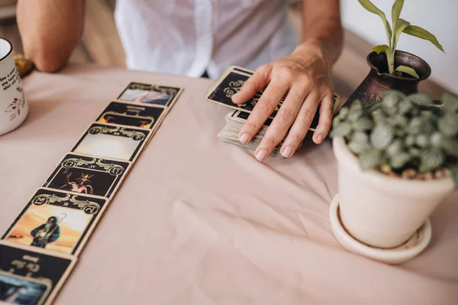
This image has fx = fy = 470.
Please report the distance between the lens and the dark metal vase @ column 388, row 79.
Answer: 39.8 cm
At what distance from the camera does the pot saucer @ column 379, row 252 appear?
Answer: 37.2 cm
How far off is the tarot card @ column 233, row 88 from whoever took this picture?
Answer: 50.2 cm
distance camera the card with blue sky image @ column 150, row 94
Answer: 55.5 cm
